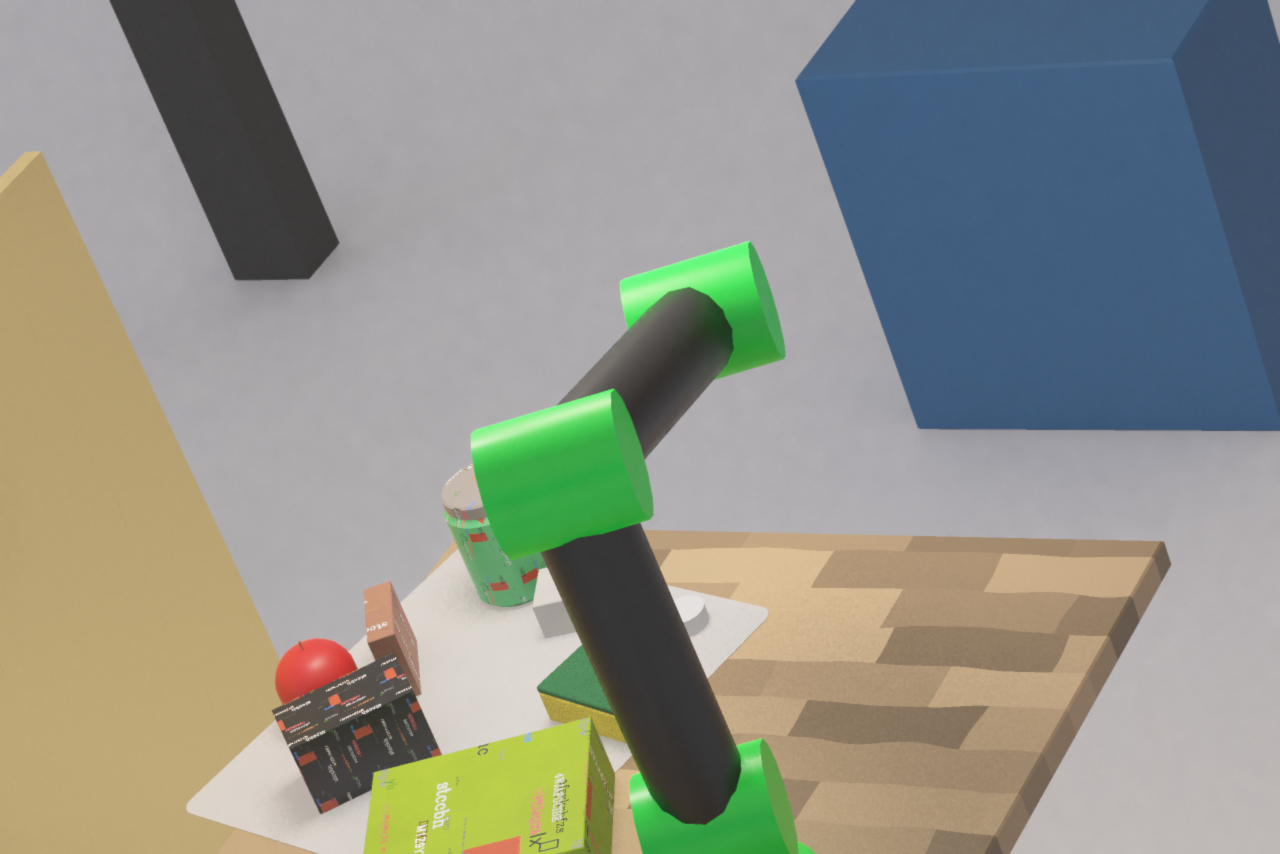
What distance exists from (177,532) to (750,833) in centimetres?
105.7

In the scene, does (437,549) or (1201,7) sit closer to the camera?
(1201,7)

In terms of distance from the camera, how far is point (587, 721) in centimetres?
343.3

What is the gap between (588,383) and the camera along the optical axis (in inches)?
119.90

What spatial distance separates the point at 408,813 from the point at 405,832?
0.025 metres

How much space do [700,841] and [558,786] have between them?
0.255 metres

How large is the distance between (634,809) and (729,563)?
56.0 cm

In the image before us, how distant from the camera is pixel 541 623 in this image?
12.035ft

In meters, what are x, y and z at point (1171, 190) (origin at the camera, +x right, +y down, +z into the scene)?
(0.617, -0.275, 4.715)

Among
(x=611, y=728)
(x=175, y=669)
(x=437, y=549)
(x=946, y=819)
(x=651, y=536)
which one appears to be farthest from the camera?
(x=437, y=549)

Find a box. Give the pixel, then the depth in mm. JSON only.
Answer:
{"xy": [355, 731], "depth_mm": 3538}

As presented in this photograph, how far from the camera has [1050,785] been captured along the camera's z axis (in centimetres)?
445.5

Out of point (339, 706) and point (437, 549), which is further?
point (437, 549)

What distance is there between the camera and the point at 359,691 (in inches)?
140.32

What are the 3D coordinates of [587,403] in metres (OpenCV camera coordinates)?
(-0.038, -0.017, 2.949)

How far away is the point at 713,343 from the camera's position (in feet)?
10.437

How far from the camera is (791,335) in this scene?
5.430m

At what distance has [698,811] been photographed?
10.275 feet
